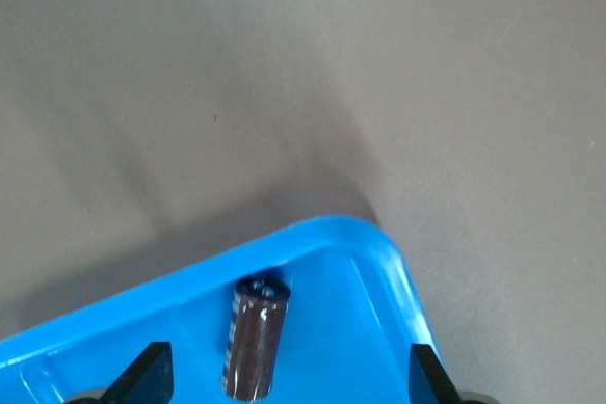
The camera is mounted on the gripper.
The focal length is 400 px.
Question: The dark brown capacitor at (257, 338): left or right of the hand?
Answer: left

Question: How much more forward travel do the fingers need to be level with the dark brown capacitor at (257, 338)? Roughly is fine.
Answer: approximately 0.04 m

